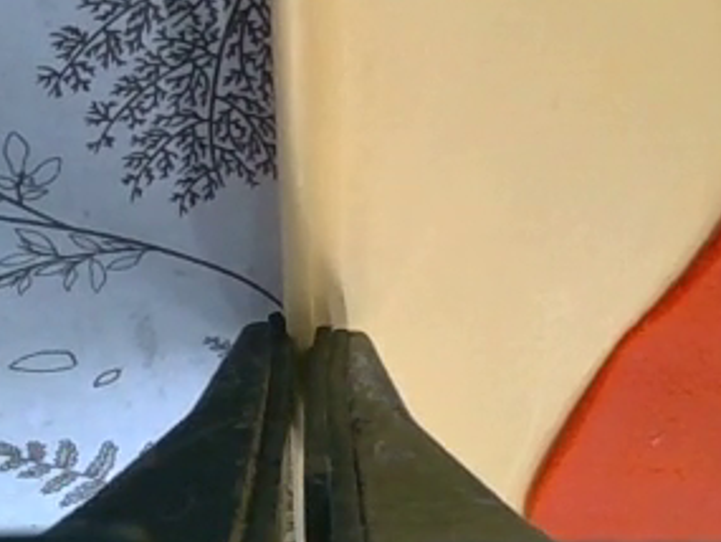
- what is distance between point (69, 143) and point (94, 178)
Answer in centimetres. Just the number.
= 0.6
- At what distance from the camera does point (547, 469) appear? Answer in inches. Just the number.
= 7.6
